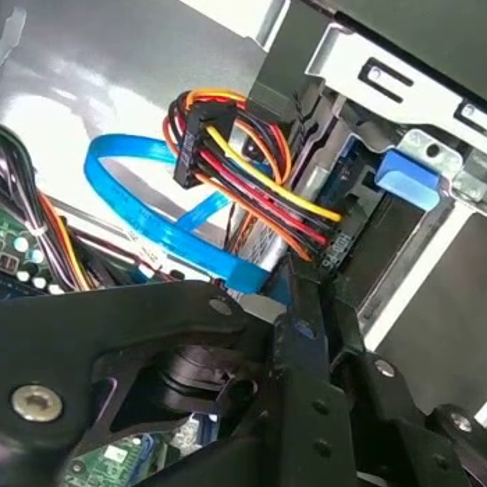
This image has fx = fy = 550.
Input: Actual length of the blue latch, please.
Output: 1.7 centimeters
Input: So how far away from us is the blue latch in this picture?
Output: 14.1 centimeters
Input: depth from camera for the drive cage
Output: 15.0 centimeters
